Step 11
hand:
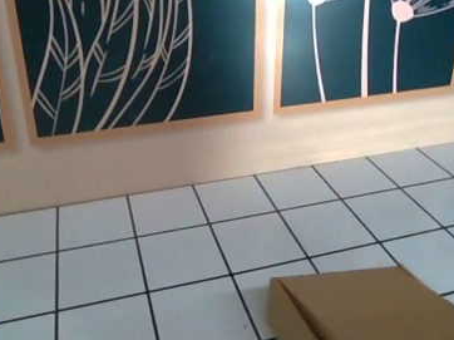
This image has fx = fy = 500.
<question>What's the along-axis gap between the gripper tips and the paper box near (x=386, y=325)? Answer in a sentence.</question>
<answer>Looking down the gripper's axis, the fingertips are behind the paper box near (x=386, y=325) by 23.6 cm.</answer>
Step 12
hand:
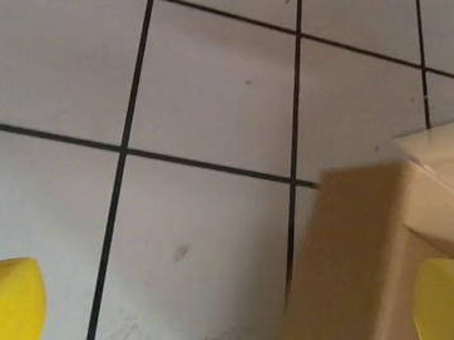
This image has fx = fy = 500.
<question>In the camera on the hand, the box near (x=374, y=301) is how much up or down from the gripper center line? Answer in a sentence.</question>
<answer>The tool-frame vertical offset from the gripper line to the box near (x=374, y=301) comes out to 6.8 cm down.</answer>
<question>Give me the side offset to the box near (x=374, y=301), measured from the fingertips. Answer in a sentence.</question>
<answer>The lateral shift required before the jaws line up with the box near (x=374, y=301) is 5.2 cm to the right.</answer>
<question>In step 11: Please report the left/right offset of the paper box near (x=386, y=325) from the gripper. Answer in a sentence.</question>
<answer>The left/right gap between the gripper fingers and the paper box near (x=386, y=325) measures 14.5 cm to the right.</answer>
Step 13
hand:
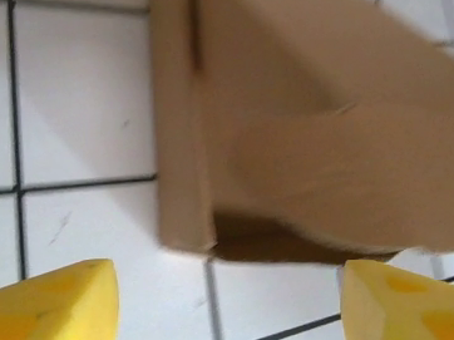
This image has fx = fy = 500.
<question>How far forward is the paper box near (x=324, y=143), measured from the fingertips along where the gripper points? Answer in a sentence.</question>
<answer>The remaining forward travel before the fingers are even with the paper box near (x=324, y=143) is 6.4 cm.</answer>
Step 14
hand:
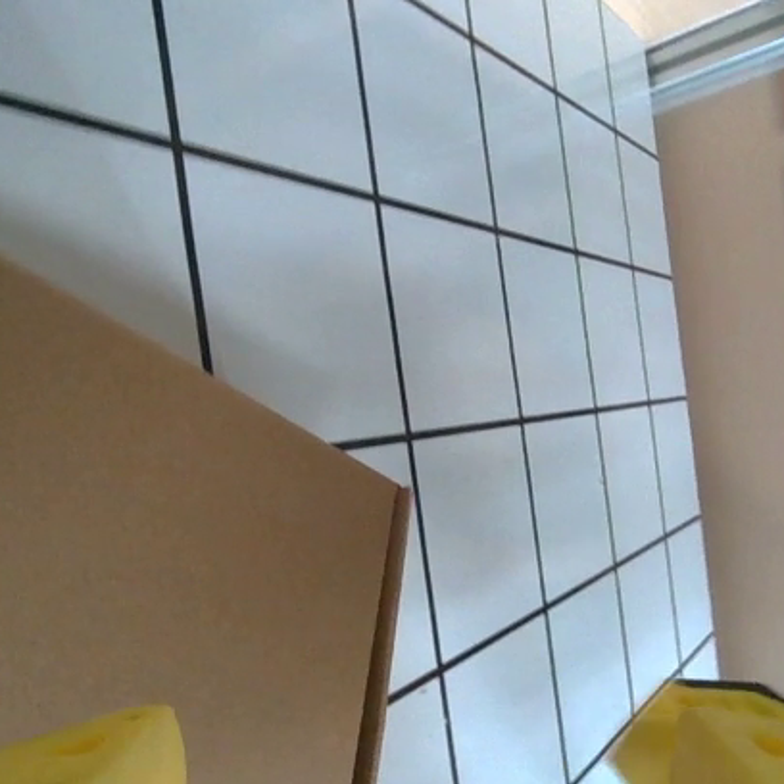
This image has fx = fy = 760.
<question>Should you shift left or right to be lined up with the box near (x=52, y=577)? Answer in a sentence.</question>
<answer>To reach the box near (x=52, y=577), the hand has to go left.</answer>
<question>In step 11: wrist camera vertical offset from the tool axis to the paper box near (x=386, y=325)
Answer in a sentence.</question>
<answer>The tool-frame vertical offset from the gripper line to the paper box near (x=386, y=325) comes out to 30.0 cm down.</answer>
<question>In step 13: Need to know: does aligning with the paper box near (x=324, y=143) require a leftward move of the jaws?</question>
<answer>nope</answer>
